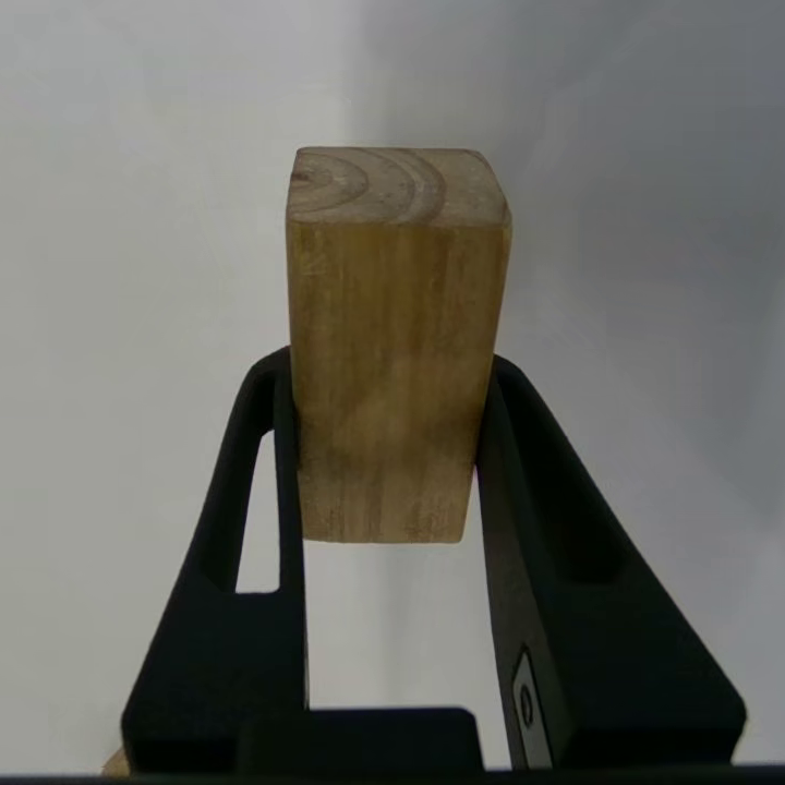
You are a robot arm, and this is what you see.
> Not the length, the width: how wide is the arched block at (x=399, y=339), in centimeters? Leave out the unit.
2.9
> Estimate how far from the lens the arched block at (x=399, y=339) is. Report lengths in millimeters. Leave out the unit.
99
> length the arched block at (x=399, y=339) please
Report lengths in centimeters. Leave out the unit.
6.4
